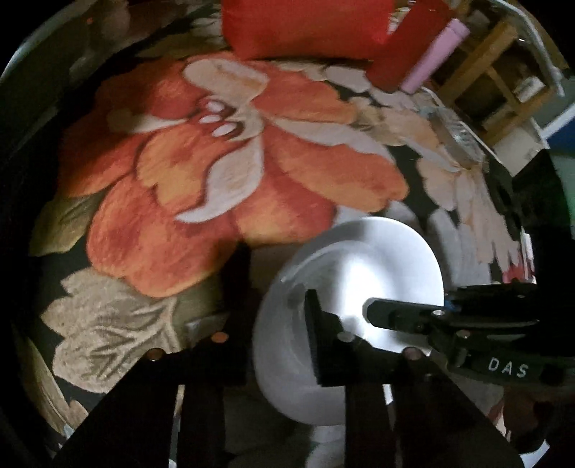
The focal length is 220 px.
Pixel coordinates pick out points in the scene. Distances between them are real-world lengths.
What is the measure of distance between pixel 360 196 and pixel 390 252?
9.7 cm

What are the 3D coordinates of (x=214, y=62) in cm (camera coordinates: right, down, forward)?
(-9.5, -23.1, 20.9)

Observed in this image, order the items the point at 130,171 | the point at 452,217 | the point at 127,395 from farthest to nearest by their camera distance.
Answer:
the point at 452,217 → the point at 130,171 → the point at 127,395

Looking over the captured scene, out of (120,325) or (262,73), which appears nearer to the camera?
(120,325)

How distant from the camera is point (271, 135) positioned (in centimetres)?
19.2

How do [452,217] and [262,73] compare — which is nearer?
[262,73]

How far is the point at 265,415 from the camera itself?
121 millimetres

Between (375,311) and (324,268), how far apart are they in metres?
0.04

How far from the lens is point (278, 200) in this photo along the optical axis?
0.17 meters

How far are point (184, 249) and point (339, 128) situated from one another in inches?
8.00

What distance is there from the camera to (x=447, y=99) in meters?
0.36

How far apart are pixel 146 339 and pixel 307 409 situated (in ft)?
0.36

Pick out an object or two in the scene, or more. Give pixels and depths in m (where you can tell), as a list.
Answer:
- floral cloth [215, 162]: 0.167 m
- bowl [377, 266]: 0.125 m
- red bag [306, 25]
- red bottle [395, 54]
- perforated metal lid [456, 133]: 0.283 m

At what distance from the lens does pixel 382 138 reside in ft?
0.80

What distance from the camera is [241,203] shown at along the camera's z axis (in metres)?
0.16

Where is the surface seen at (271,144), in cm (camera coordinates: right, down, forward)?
(-1.5, -8.6, 18.8)

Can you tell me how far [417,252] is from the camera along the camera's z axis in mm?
110

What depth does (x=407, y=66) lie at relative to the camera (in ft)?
0.80
